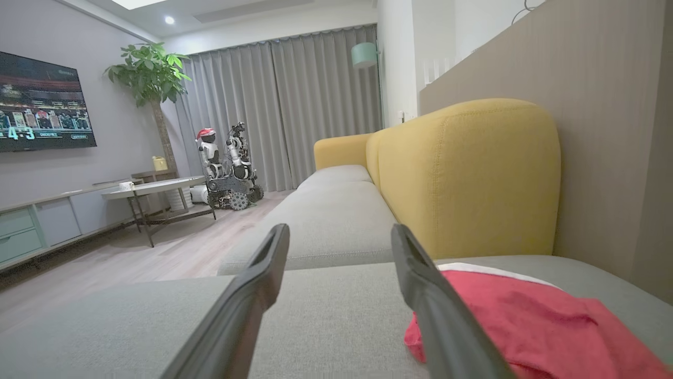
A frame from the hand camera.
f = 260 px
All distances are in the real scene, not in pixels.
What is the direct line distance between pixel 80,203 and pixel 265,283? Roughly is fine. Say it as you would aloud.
Nine feet
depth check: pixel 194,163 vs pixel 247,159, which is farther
Pixel 194,163
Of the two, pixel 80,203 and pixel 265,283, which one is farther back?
Pixel 80,203
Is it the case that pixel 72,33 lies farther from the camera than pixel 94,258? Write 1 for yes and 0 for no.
1
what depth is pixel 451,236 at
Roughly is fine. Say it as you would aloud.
Two feet
